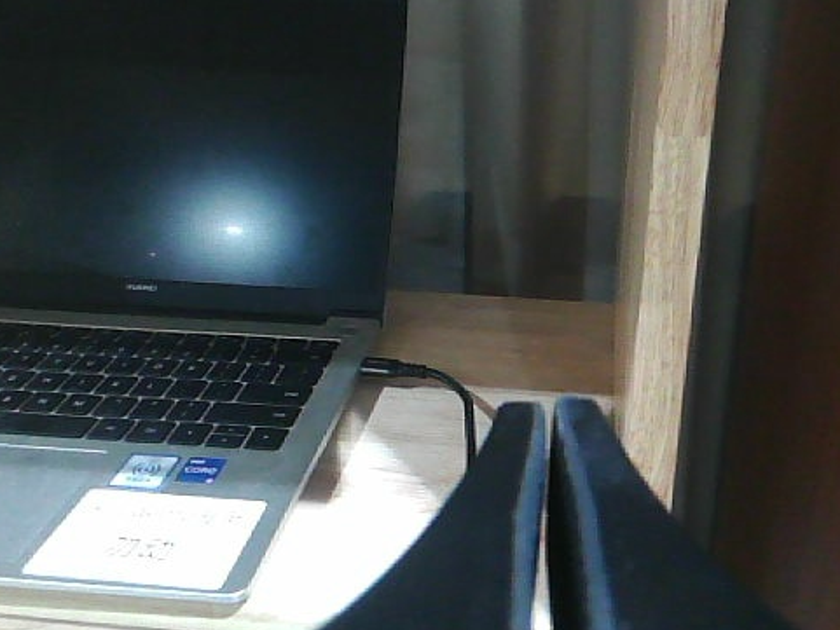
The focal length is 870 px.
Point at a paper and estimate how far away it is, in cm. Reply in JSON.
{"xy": [184, 541], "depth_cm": 35.5}
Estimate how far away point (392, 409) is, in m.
0.469
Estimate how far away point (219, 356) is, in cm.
49.4
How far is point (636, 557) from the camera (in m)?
0.080
